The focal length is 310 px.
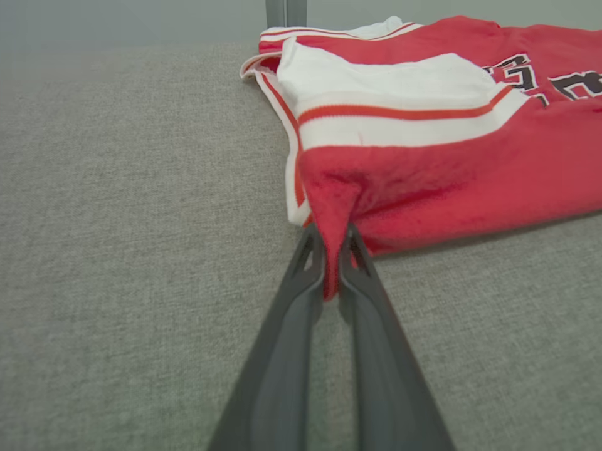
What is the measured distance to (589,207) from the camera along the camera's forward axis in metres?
0.135

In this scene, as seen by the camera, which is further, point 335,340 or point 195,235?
point 195,235

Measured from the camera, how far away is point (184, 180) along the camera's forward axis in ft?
0.490

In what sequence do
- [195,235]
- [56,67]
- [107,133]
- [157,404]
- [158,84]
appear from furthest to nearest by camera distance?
[56,67] → [158,84] → [107,133] → [195,235] → [157,404]

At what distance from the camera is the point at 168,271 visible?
4.77 inches

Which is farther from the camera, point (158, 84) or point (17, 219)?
point (158, 84)

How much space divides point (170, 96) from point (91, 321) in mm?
146

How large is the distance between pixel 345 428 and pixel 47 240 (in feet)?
0.448

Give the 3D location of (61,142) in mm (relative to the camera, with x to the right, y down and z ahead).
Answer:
(-131, -45, 169)

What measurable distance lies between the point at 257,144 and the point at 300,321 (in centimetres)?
11.9

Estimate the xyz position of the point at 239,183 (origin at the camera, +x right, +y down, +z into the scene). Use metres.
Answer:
(-0.029, -0.020, 0.148)

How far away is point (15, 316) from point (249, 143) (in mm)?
120

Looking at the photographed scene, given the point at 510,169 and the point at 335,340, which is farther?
the point at 510,169

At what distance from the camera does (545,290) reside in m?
0.114

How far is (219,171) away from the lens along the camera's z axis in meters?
0.153

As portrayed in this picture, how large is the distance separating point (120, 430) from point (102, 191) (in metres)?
0.102

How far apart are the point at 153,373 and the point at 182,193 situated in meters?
0.077

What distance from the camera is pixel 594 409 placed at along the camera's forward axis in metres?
0.092

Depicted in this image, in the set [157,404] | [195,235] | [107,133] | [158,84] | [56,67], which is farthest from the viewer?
[56,67]

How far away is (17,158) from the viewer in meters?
0.162

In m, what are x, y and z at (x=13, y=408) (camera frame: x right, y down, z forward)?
(-0.088, 0.056, 0.095)

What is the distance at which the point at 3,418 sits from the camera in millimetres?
93

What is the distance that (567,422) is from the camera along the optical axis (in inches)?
3.55
